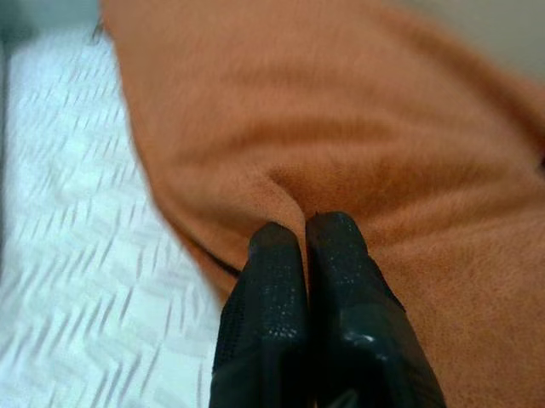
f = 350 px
What's the camera depth reading for the orange fabric at (357, 152)? In mm, please. No need to be exact. Answer in a sentence.
Answer: Its depth is about 110 millimetres.
Please report how much more distance separates the camera from the point at (3, 348) than from the point at (203, 199). In mm, please. No need to be exact. Tell me briefly.
Answer: Something like 194 millimetres.
Measure the point at (354, 142) to the orange fabric at (357, 152), straight line. In mm, please. No need to be exact. Answer in a sentence.
Answer: The distance is about 4 millimetres.
What is the depth value of the point at (354, 142)? In mm, please. No need to be exact. Tell me briefly.
Answer: 112 millimetres.
From where this photo was taken, how far away is the point at (270, 201)? In mm, please. No need to be exact. Answer in a sentence.
Answer: Its depth is about 92 millimetres.
the depth at the point at (214, 202)? In mm, please. No need to be exact. Answer in a sentence.
Answer: That's 104 millimetres.
Find the distance between the point at (271, 212) and the camera. In mm, please. No need to be exact. Tell me briefly.
Answer: About 89 millimetres.
